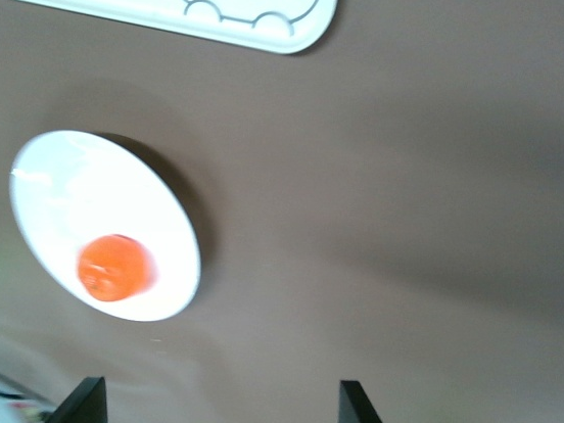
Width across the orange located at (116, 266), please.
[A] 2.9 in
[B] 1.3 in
A
